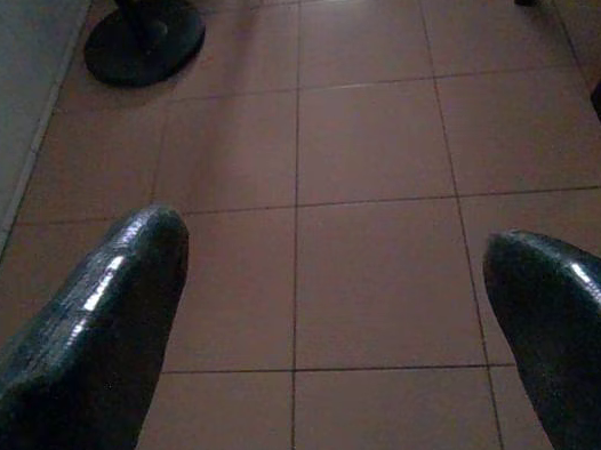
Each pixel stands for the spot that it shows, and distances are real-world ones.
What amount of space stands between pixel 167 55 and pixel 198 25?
109mm

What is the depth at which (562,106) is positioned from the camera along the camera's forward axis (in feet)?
2.875

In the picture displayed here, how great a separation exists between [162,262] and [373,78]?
3.160 ft

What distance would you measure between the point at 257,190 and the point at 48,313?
0.846m

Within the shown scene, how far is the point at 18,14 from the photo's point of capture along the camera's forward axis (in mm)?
942

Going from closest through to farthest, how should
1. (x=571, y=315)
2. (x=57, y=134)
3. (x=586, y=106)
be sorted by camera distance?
(x=571, y=315)
(x=586, y=106)
(x=57, y=134)

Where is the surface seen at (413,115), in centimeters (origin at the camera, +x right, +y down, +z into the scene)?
(22.5, -21.8, 91.9)

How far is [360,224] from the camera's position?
84.7 centimetres

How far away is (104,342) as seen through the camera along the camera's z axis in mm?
64

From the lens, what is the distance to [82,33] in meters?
1.147

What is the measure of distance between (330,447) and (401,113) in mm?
618

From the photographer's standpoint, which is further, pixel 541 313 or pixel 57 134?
pixel 57 134

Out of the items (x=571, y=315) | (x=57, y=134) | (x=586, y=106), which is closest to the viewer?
(x=571, y=315)

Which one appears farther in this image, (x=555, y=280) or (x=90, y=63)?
(x=90, y=63)

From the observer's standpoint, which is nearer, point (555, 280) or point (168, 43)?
point (555, 280)

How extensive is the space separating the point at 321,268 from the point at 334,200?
0.135 metres

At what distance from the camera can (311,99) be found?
0.978 m

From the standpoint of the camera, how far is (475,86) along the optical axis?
924 mm

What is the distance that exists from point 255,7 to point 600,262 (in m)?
1.224

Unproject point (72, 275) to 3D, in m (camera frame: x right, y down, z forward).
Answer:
(-0.035, 0.008, 0.071)

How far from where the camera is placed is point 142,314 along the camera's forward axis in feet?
0.250

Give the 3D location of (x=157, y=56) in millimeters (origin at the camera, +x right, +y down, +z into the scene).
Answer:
(-328, -386, 1053)

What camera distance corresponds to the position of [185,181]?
936 mm
